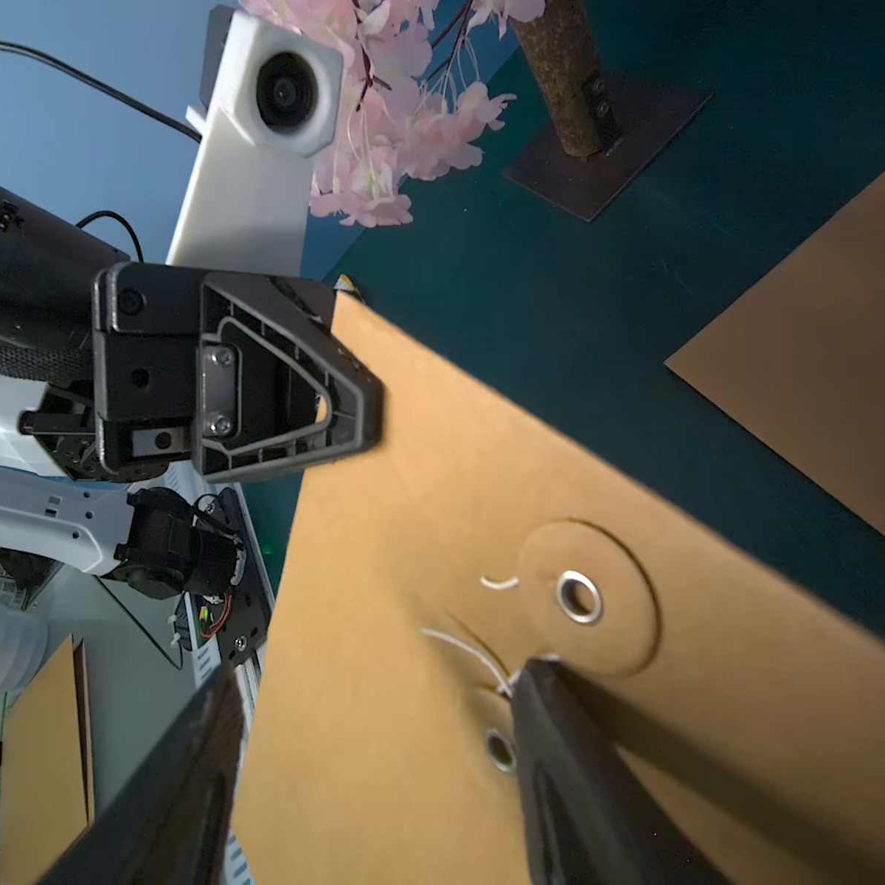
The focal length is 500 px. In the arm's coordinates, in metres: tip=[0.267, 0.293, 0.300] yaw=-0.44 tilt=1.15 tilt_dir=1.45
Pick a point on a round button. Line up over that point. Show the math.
Round button: at (580, 597)
Where the gripper would land: (440, 708)
Offset right in the image ≈ 0.039 m
Offset up in the image ≈ 0.014 m
Image right, in the arm's axes = (cos(yaw), sin(yaw)) = (cos(-0.44), sin(-0.44)) = (0.905, -0.426)
Image up, in the arm's axes = (-sin(yaw), cos(yaw)) = (0.426, 0.905)
Move = offset right × image right + offset up × image up = 0.039 × (0.905, -0.426) + 0.014 × (0.426, 0.905) = (0.041, -0.004) m
Goal = tip + move = (0.267, 0.293) + (0.041, -0.004) = (0.308, 0.289) m
Distance to move = √(0.041² + (-0.004)²) = 0.041 m
Already lined up (within 0.02 m)? 0.041 ≥ 0.02, so no
